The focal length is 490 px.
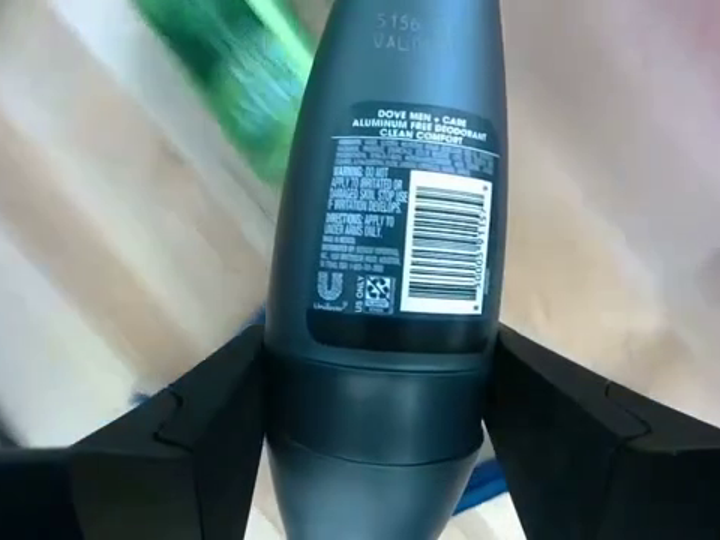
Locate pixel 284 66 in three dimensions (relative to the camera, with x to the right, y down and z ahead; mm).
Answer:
(-22, -58, 138)

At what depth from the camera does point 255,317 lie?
0.585ft

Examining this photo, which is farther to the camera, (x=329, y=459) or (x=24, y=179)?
(x=24, y=179)

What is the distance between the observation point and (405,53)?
8.2cm

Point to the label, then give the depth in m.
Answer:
(372,225), 0.080 m

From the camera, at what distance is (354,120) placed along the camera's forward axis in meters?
0.082

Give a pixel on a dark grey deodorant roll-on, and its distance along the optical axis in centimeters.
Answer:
[401,180], 8.0 centimeters

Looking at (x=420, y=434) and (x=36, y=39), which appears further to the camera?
(x=36, y=39)

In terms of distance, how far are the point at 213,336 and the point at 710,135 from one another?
0.575ft

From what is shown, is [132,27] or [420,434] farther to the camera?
[132,27]

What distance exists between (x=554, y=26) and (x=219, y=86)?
10.2 centimetres

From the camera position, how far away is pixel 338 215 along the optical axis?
82 millimetres

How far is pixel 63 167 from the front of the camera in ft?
0.582

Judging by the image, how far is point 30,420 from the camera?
199 millimetres

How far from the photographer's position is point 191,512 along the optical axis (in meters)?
0.060

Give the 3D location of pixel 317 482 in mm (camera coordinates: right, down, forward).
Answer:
(-8, 37, 85)

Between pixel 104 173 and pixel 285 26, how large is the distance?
0.293 feet

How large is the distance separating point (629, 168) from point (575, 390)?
107mm

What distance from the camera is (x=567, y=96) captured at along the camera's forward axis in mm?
153
